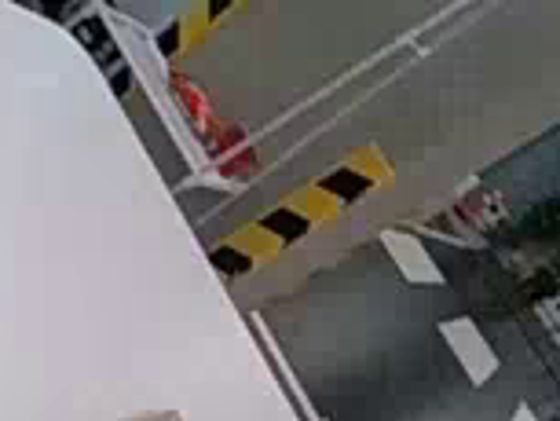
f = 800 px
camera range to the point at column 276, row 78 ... 7.3 feet
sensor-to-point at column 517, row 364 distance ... 30.1 feet
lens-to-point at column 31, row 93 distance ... 1.7 feet
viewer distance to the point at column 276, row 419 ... 1.8 feet
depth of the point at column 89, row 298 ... 1.4 feet
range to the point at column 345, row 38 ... 7.1 feet
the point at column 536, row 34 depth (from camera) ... 6.6 feet
